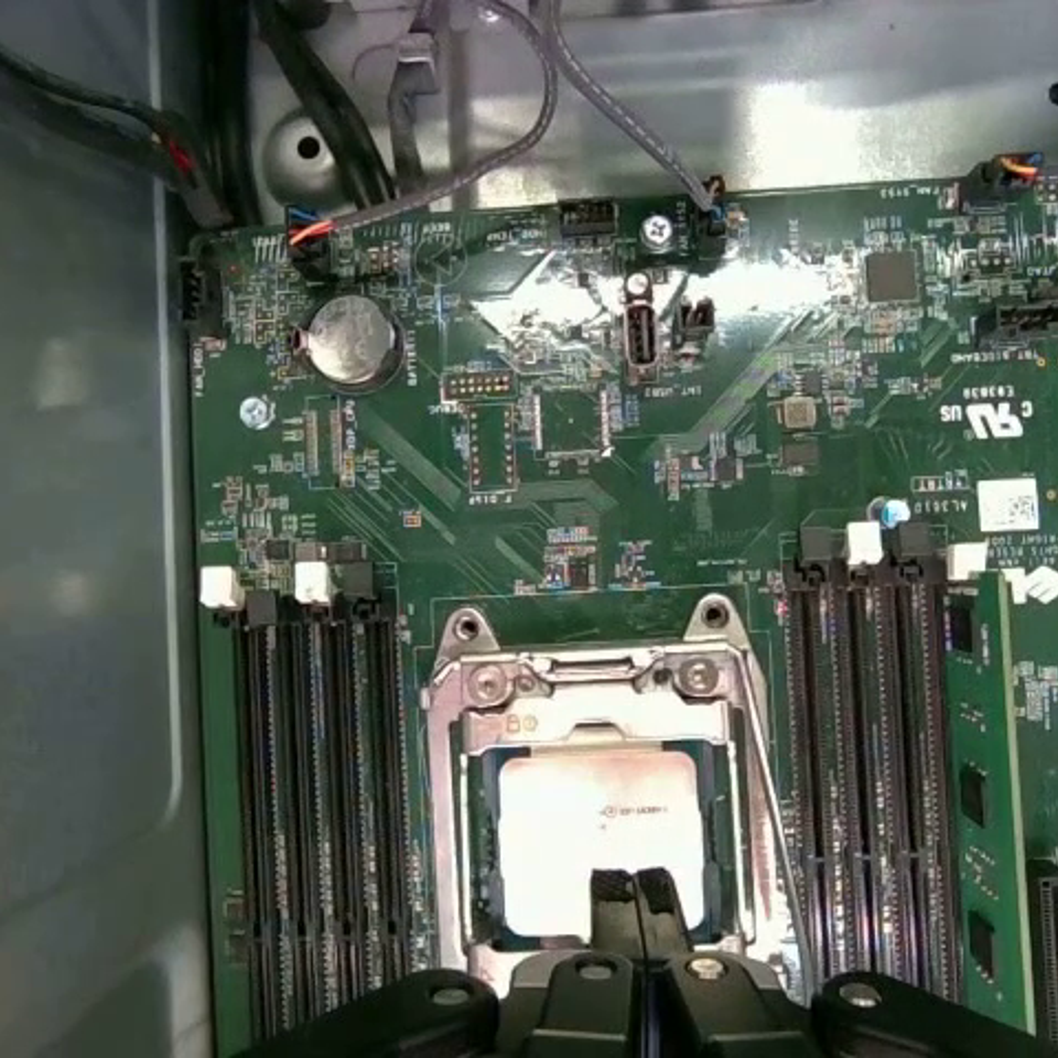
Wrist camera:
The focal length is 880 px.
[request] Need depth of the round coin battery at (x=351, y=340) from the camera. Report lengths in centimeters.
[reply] 19.5
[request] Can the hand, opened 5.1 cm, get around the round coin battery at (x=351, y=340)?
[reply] yes
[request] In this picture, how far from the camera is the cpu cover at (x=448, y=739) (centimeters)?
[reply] 19.5
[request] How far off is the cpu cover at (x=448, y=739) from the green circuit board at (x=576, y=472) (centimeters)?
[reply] 6.6
